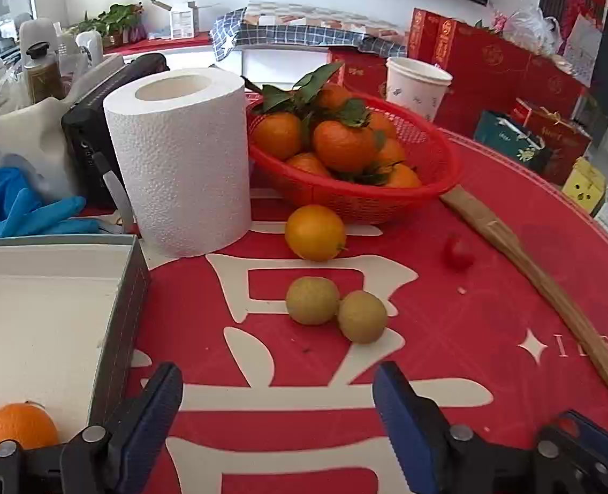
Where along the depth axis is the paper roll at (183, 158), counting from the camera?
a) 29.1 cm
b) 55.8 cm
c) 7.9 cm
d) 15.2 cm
d

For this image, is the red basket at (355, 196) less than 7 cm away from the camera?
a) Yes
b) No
b

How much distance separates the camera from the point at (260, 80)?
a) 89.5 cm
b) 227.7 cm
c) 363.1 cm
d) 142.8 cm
d

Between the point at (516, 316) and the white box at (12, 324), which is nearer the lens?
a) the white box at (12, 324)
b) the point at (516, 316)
a

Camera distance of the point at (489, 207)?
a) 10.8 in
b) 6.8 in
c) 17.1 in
a

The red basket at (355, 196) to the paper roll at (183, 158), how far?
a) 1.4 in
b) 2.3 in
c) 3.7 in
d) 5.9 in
c

